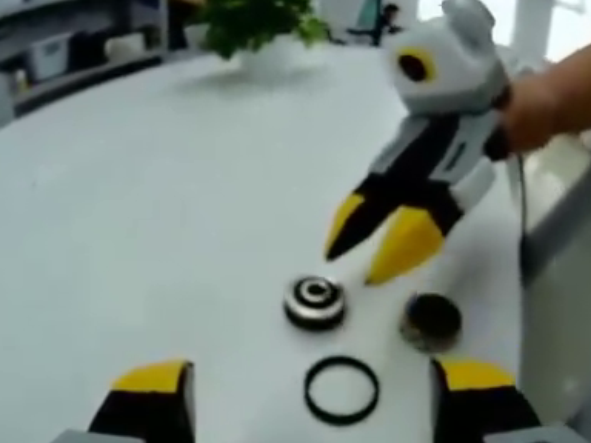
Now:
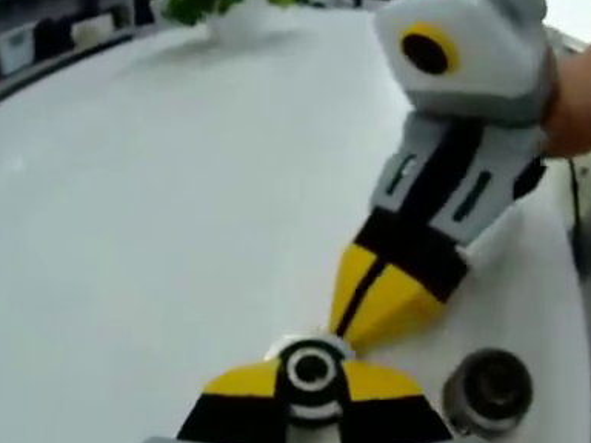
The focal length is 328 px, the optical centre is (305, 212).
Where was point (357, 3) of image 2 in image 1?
[376, 41]
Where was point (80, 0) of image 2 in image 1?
[114, 17]
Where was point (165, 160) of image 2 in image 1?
[214, 170]
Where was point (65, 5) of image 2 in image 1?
[99, 20]
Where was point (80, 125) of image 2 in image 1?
[135, 136]
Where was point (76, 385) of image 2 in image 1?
[150, 307]
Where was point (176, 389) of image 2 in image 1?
[227, 308]
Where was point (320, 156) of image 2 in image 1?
[332, 175]
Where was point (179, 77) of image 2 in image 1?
[217, 105]
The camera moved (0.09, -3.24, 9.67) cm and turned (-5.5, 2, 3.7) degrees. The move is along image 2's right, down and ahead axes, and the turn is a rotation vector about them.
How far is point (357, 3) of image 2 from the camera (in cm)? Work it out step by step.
In image 1: (376, 41)
Lens distortion: too large to triangulate
Depth by eye ≈ 171.4 cm
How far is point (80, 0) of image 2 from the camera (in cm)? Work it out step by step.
In image 1: (114, 17)
Lens distortion: too large to triangulate
Depth by eye ≈ 165.2 cm
